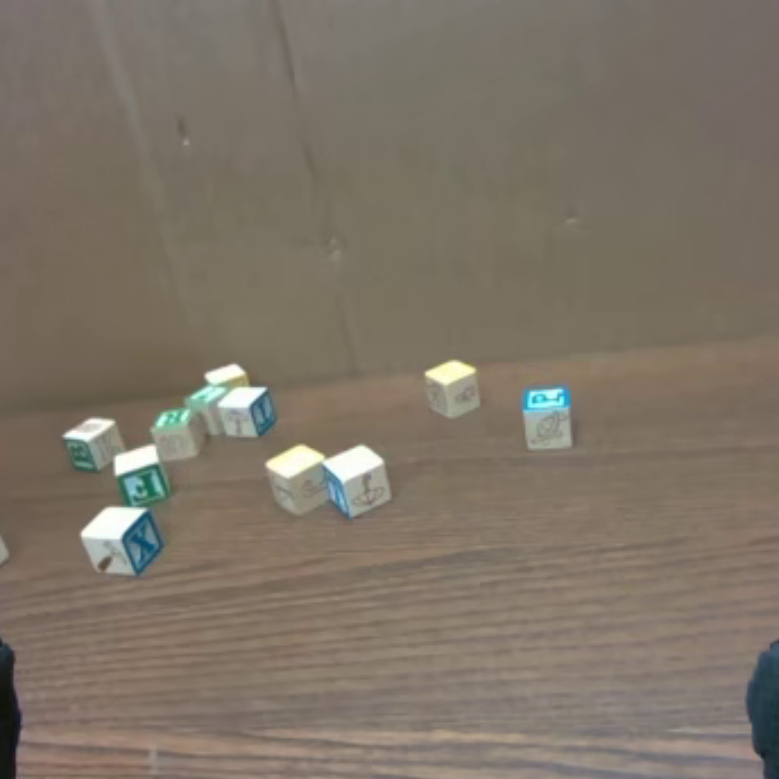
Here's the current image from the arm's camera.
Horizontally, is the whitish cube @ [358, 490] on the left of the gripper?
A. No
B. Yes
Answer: B.
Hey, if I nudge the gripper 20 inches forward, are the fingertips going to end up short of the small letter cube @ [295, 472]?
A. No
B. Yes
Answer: A.
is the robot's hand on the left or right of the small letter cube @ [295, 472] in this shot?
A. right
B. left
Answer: A.
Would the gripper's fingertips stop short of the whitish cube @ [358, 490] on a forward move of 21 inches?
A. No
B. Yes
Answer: A.
